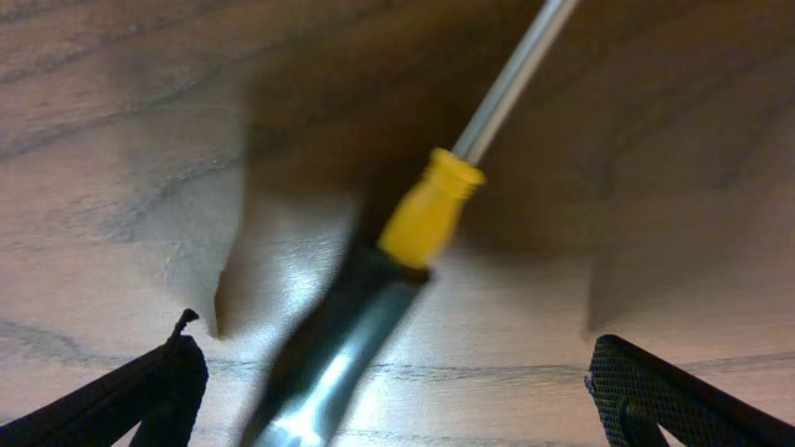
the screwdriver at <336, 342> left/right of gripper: left
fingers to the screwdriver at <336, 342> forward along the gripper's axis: 0.8 cm
